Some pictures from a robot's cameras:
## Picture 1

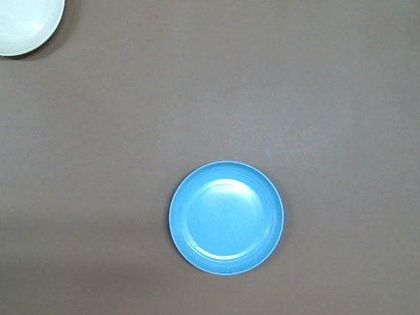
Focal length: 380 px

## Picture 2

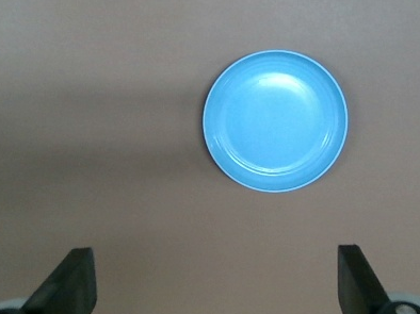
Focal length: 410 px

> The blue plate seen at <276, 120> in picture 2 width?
7.7 in.
